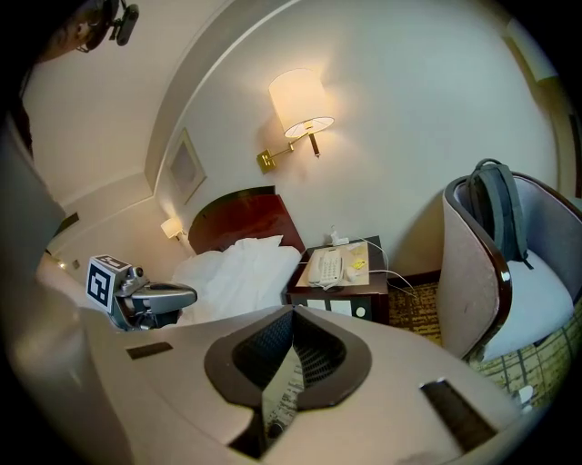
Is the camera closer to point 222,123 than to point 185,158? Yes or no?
yes

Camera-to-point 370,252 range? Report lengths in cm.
66.3

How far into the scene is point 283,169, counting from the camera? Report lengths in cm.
82.8

